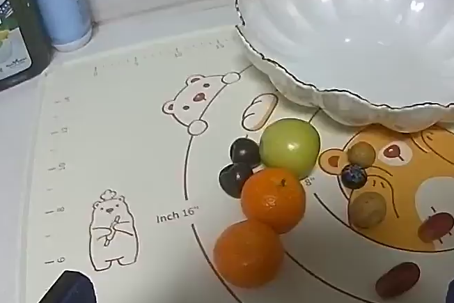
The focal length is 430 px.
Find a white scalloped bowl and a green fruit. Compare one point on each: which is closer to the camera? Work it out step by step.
White scalloped bowl: at (389, 49), depth ≈ 46.9 cm
Green fruit: at (289, 143), depth ≈ 32.2 cm
Compare the depths: 32.2 < 46.9
Closer to the camera: green fruit
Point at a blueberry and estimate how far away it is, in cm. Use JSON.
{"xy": [354, 177], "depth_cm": 33.5}
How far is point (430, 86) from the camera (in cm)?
42.2
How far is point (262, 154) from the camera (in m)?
0.330
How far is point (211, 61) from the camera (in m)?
0.465
